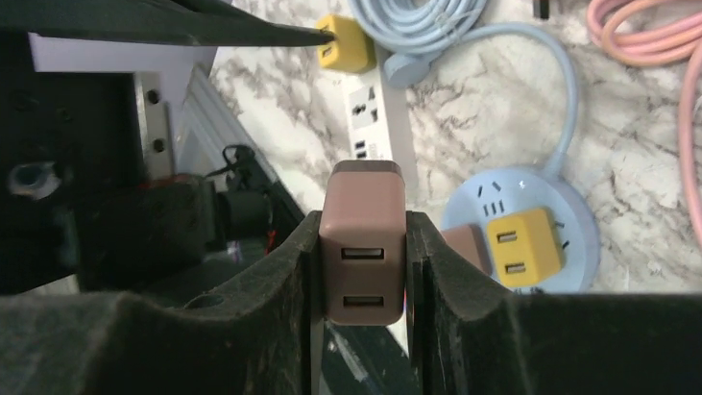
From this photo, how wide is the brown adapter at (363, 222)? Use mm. I'd put it at 23 mm.
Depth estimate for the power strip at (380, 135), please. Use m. It's roughly 0.360 m from the lens.
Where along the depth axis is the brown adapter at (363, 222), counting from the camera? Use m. Approximately 0.112 m.
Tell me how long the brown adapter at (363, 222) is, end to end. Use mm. I'd put the brown adapter at (363, 222) at 51 mm.
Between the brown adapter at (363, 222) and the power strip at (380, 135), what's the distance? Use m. Just about 0.251 m.
